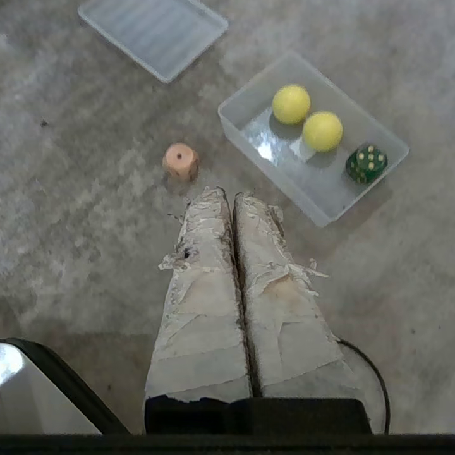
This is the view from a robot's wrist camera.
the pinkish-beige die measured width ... 2.5 inches
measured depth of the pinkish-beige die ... 27.2 inches
